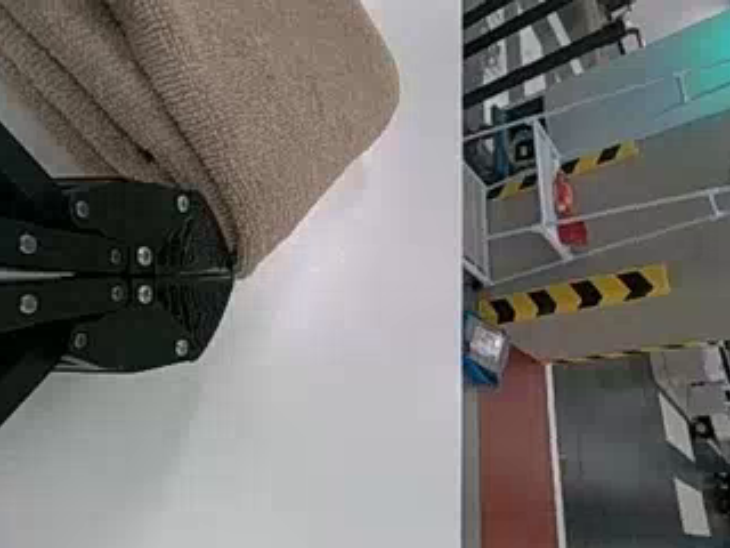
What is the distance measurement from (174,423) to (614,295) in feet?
6.64

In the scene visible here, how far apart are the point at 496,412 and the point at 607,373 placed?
2.11m

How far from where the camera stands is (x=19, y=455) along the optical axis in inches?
6.28

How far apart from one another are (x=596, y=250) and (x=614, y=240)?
114 mm

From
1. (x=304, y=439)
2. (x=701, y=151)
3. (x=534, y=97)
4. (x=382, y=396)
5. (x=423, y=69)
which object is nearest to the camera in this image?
(x=304, y=439)

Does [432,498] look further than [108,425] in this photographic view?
Yes

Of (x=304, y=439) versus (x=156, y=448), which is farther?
(x=304, y=439)

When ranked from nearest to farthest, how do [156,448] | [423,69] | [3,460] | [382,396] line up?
[3,460] → [156,448] → [382,396] → [423,69]

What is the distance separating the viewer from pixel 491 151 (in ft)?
8.64

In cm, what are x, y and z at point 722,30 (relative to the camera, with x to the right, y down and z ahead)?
(156.8, -106.9, 205.2)

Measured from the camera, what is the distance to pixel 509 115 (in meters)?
2.63

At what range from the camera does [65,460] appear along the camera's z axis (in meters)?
0.17

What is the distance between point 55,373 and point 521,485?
8.424 feet

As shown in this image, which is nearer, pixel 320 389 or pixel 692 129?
pixel 320 389

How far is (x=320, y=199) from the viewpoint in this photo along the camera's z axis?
0.992 feet

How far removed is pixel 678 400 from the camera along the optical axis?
6447 millimetres

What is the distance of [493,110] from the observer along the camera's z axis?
272.0cm

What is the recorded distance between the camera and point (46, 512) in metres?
0.16

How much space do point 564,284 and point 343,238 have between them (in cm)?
191.8

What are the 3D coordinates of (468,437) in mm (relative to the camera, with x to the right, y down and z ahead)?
(448, 701, 2104)

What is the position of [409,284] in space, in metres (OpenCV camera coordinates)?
(0.033, 0.007, 0.357)

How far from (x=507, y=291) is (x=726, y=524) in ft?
28.10

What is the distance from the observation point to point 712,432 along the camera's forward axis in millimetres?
7225
